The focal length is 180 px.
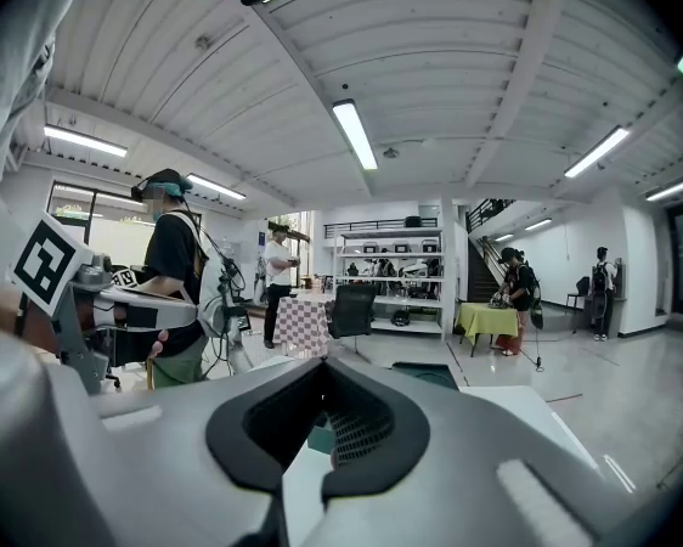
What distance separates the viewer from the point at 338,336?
73.60 inches

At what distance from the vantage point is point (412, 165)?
8.968 feet

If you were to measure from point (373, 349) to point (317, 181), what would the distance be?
3163mm

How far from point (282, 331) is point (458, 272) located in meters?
4.74

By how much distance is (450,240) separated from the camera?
10.047 ft

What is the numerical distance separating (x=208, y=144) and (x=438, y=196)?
402.3 centimetres

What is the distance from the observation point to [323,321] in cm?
190.9

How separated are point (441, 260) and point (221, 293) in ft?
11.44

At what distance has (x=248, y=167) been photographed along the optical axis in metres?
2.69

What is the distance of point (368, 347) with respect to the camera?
2.56 metres

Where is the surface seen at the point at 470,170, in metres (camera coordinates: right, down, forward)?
(2.227, -1.725, 2.552)

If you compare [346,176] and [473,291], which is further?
[473,291]

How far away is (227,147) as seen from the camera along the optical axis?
6.854ft

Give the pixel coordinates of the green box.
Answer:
(428, 378)

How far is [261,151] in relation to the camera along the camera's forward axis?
2.31 meters

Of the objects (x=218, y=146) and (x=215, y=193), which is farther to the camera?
(x=215, y=193)

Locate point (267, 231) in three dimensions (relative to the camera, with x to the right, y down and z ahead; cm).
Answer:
(-220.6, -127.2, 518.0)

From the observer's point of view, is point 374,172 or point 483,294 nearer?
point 374,172
